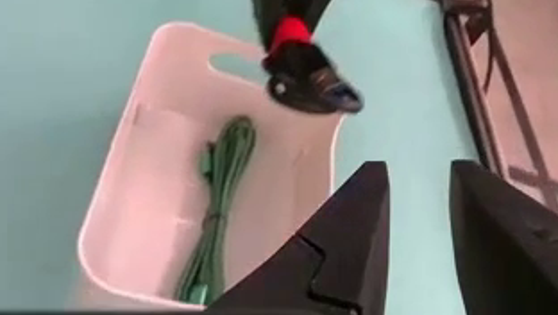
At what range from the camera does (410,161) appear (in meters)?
0.510

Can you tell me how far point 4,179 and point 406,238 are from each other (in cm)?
27.8

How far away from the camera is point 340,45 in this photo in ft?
1.866

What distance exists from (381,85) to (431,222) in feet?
0.494

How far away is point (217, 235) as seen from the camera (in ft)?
1.299

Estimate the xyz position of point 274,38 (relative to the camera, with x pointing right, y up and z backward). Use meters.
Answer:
(-0.001, 0.060, -0.294)

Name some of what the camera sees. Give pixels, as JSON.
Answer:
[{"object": "dark green cable", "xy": [215, 210]}]

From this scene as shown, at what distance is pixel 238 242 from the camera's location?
40.6cm

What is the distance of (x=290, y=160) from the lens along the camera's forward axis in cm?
45.4

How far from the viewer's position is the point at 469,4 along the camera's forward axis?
0.679m

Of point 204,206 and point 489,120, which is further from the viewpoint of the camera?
point 489,120

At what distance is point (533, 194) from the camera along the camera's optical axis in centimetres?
201.3

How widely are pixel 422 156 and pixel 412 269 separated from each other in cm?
12.0

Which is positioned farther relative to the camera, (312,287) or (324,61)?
(324,61)

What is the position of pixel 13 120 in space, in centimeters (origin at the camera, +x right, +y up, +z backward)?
(-16.4, 2.5, -39.6)

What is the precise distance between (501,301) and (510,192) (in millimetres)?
17

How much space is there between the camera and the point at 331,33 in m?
0.576

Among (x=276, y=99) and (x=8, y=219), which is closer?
(x=276, y=99)
